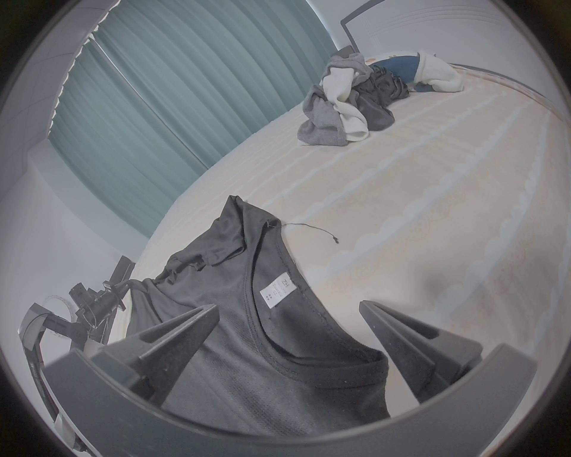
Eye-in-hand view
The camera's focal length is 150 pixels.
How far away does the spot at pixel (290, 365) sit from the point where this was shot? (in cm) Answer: Roughly 9 cm.
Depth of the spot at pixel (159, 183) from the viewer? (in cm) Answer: Roughly 147 cm.
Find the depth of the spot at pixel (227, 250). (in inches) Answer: Roughly 8 in.
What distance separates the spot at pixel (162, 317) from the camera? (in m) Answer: Roughly 0.20 m.
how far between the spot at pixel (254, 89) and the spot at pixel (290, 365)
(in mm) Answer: Roughly 1640 mm.
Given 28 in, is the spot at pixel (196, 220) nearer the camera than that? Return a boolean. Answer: True
